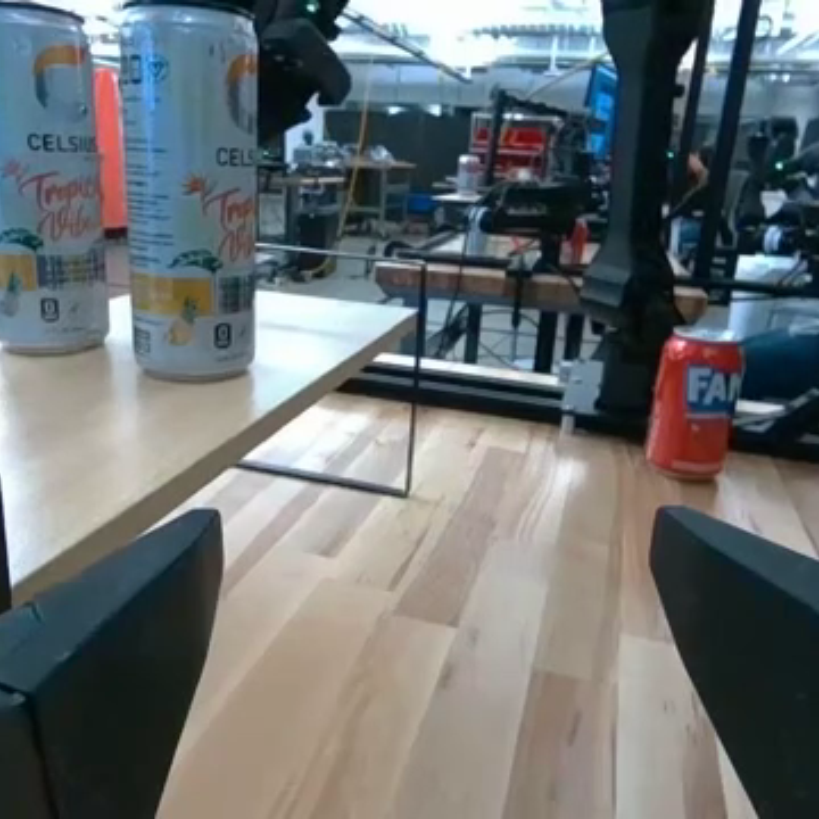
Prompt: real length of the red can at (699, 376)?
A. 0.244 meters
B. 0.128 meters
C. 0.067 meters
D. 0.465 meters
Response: B

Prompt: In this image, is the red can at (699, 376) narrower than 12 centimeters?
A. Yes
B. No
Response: A

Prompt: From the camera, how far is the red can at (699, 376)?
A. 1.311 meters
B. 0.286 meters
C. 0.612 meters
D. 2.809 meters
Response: C

